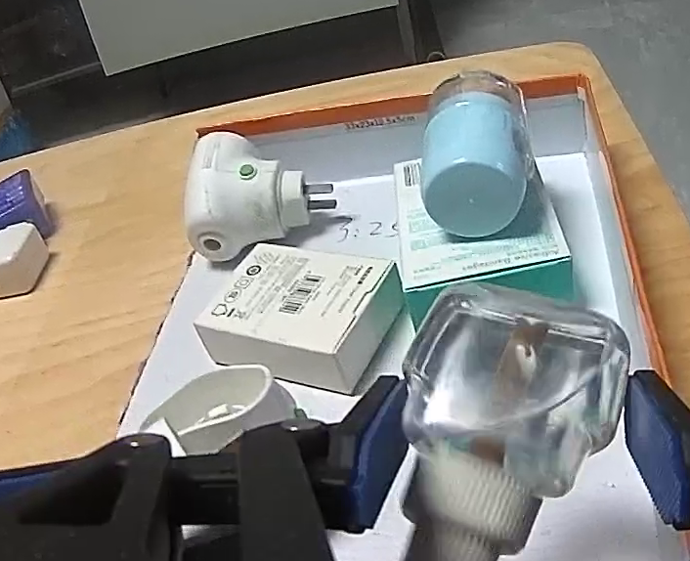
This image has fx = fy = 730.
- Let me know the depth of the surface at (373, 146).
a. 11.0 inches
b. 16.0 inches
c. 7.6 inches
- b.
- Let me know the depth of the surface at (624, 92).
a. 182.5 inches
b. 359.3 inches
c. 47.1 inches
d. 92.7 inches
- c.
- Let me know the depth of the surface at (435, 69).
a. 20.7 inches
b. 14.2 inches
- a.
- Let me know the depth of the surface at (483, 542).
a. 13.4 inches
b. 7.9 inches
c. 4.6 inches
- c.
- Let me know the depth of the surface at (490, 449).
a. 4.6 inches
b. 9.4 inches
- a.
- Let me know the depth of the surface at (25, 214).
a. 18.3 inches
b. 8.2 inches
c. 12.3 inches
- a.
